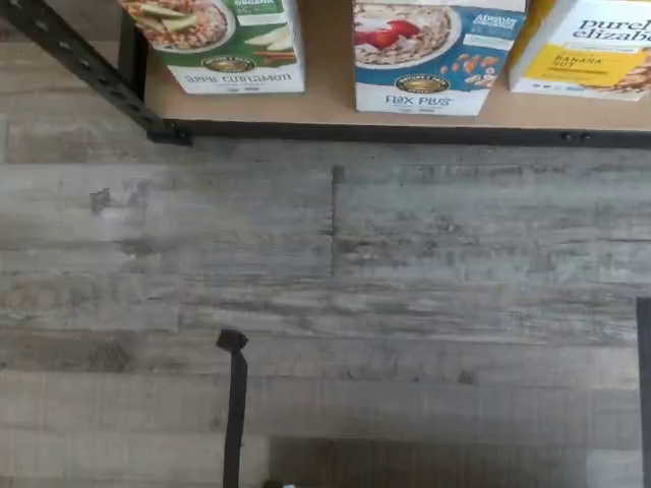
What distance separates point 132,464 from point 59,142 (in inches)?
15.37

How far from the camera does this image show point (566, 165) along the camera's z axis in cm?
70.5

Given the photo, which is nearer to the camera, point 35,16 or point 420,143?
point 35,16

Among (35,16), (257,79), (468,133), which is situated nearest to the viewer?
(35,16)

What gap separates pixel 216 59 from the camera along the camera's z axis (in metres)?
0.559

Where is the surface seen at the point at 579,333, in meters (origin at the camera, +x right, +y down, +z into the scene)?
(0.273, 0.088, 0.688)

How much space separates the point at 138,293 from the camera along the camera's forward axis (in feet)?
2.378

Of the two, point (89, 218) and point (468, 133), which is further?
point (89, 218)

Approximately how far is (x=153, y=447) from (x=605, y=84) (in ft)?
2.026

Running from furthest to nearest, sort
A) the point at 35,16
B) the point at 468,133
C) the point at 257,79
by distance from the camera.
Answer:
1. the point at 468,133
2. the point at 257,79
3. the point at 35,16

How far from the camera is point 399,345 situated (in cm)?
69.9

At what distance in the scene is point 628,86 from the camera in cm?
59.0

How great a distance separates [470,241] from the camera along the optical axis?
2.308 ft

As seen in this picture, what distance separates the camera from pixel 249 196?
0.725 metres

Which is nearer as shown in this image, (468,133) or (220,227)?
(468,133)

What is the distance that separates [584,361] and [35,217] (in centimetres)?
65.9

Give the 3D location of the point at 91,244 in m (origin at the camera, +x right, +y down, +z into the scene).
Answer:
(-0.289, -0.013, 0.733)

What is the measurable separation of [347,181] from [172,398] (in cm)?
32.4

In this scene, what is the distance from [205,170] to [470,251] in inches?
12.80

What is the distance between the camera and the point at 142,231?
730 mm

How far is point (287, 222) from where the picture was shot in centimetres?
71.9

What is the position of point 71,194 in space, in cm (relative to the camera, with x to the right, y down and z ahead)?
(-31.4, -7.2, 73.9)

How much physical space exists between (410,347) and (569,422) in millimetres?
191
